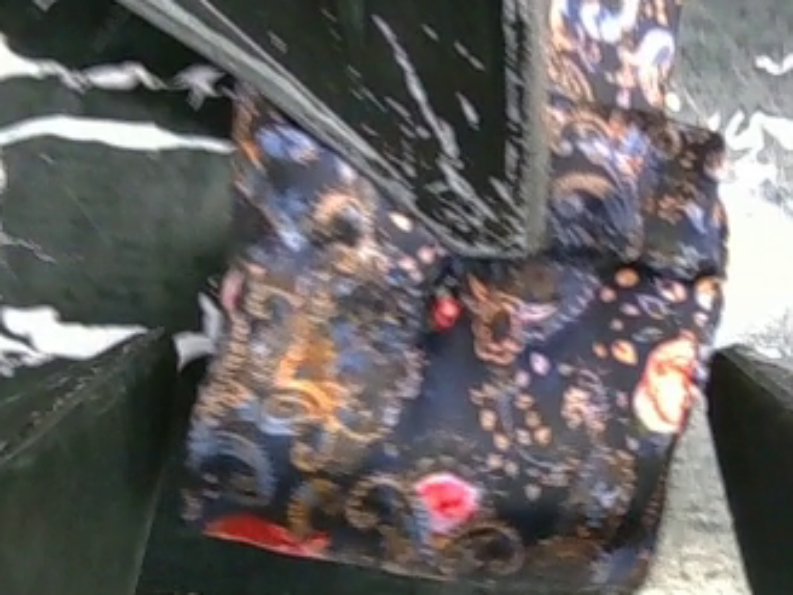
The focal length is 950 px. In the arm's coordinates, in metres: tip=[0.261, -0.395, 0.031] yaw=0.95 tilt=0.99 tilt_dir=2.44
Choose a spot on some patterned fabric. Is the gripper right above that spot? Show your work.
Patterned fabric: pixel (419, 412)
Going straight down, the gripper lands at: (445, 368)
Offset right in the image ≈ -0.006 m
Offset up in the image ≈ -0.005 m
Image right, in the arm's axes = (cos(yaw), sin(yaw)) = (cos(0.95), sin(0.95)) = (0.582, 0.813)
Image up, in the arm's axes = (-sin(yaw), cos(yaw)) = (-0.813, 0.582)
Move = offset right * image right + offset up * image up = -0.006 * (0.582, 0.813) + (-0.005) * (-0.813, 0.582) = (0.001, -0.008) m
Target = tip + move = (0.261, -0.395) + (0.001, -0.008) = (0.262, -0.403) m
Length of the move = sqrt(0.001^2 + (-0.008)^2) = 0.008 m
Lined up (within 0.02 m)? 0.008 < 0.02, so yes
